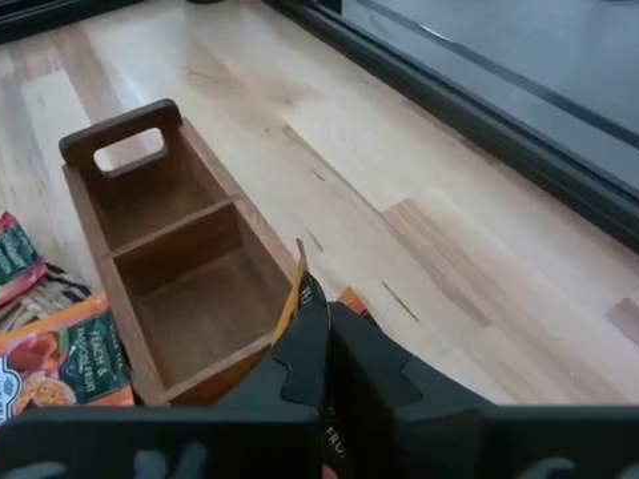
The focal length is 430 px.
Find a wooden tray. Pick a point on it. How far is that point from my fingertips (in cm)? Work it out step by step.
Where the fingertips would meet: at (325, 317), depth ≈ 10.9 cm
Wooden tray: at (195, 261), depth ≈ 23.3 cm
Forward = object depth − fingertip depth = 23.3 − 10.9 = 12.4 cm
Right of the fingertips ≈ -5.8 cm
Down from the fingertips ≈ -0.9 cm
Distance = √(forward² + right² + down²) = √(12.4² + (-5.8)² + (-0.9)²) = 13.7 cm
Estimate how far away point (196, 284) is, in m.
0.236
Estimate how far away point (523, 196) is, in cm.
26.8
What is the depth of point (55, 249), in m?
0.273
